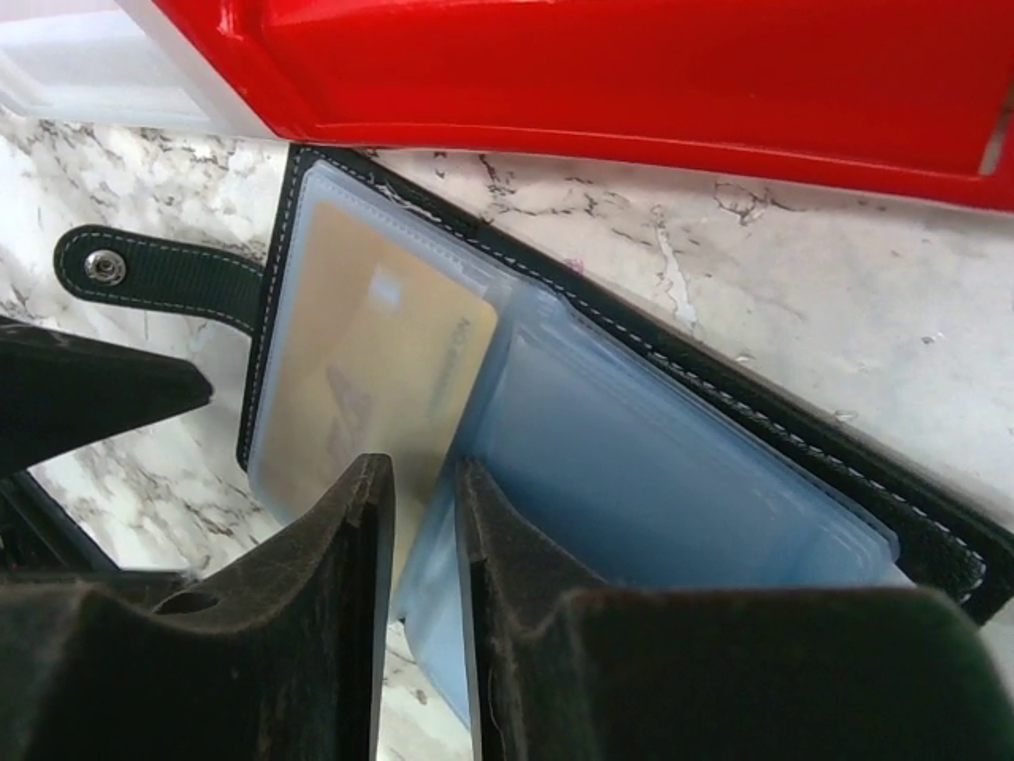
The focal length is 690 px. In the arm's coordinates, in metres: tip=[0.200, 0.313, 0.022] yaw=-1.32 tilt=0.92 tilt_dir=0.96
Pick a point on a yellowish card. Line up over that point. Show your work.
Yellowish card: at (390, 332)
Spot straight below the gripper: (432, 468)
Gap right in the image: about -0.011 m
Gap up in the image: about 0.029 m
Image right, in the arm's axes = (cos(yaw), sin(yaw)) = (cos(-1.32), sin(-1.32)) = (0.248, -0.969)
Image up, in the arm's axes = (-sin(yaw), cos(yaw)) = (0.969, 0.248)
Move = gap right * image right + gap up * image up = -0.011 * (0.248, -0.969) + 0.029 * (0.969, 0.248) = (0.025, 0.018) m
Target = tip + move = (0.200, 0.313) + (0.025, 0.018) = (0.225, 0.331) m
Length of the move = sqrt(0.025^2 + 0.018^2) = 0.031 m
Lined up to begin with (within 0.02 m)? 0.031 >= 0.02, so no
